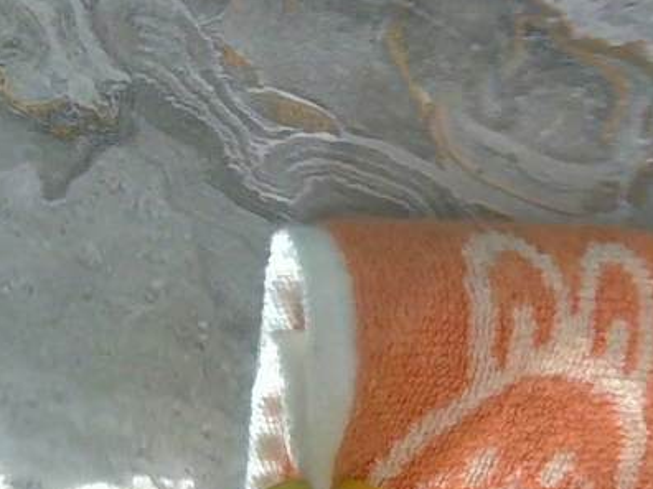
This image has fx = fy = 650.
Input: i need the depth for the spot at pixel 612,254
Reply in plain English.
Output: I'd say 0.110 m.
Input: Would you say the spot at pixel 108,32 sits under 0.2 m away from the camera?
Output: yes
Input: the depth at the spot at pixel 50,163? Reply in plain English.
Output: Roughly 0.104 m.
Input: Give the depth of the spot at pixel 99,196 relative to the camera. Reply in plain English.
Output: 0.106 m, roughly.
